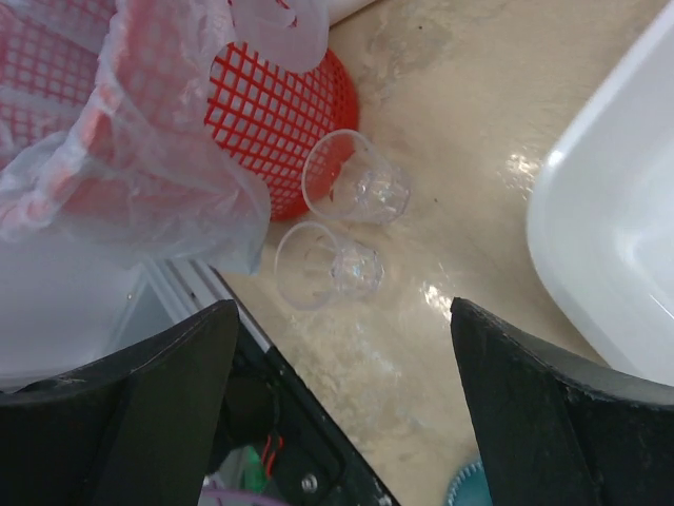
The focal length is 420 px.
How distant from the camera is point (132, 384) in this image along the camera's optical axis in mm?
78

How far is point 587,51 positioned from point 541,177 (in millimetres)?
133

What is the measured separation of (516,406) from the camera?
0.299 ft

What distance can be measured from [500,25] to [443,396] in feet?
0.911

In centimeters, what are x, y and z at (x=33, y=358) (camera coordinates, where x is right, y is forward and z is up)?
(-41.2, 54.0, -13.1)

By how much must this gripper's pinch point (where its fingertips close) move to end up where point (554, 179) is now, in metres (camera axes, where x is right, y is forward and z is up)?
(0.103, 0.050, 0.056)

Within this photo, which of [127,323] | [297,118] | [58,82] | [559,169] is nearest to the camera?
[559,169]

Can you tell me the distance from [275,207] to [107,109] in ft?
0.586

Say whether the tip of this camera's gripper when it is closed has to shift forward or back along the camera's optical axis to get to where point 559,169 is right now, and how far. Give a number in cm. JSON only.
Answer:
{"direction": "forward", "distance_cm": 4.9}

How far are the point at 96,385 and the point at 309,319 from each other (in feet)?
1.028

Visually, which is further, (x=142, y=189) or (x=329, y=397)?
(x=329, y=397)

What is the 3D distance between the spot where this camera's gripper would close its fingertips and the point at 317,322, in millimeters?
233

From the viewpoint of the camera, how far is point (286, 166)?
311 millimetres

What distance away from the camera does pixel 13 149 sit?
1.047ft

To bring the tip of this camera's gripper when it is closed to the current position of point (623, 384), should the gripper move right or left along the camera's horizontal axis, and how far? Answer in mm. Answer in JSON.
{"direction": "right", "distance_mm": 50}

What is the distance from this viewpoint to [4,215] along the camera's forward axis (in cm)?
21.7

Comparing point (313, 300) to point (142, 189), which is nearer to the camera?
point (142, 189)

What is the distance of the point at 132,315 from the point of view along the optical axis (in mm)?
568

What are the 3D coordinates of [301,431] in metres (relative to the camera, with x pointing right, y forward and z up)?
(-0.039, 0.365, -0.152)

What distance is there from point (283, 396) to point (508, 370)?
1.037 feet

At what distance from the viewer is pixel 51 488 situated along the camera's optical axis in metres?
0.061

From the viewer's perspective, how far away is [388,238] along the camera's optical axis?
343mm

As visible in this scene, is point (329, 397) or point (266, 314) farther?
point (266, 314)

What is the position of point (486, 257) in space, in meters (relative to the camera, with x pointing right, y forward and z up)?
(0.100, 0.295, 0.001)

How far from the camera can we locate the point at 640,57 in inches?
7.16

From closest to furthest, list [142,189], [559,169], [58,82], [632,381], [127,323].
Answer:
1. [632,381]
2. [559,169]
3. [142,189]
4. [58,82]
5. [127,323]

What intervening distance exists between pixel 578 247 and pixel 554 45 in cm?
15.0
